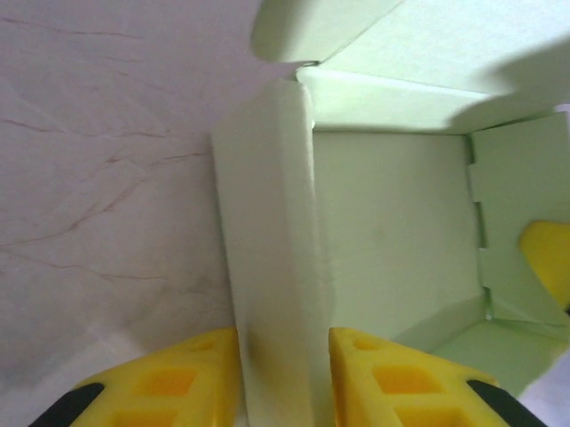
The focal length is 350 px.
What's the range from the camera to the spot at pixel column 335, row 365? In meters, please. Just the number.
0.080

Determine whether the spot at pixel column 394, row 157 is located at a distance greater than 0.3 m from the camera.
No

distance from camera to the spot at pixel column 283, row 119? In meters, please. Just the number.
0.067

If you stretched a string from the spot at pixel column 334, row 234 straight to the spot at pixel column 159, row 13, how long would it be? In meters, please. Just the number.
0.087

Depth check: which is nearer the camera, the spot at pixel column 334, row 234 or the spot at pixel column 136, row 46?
spot at pixel column 136, row 46

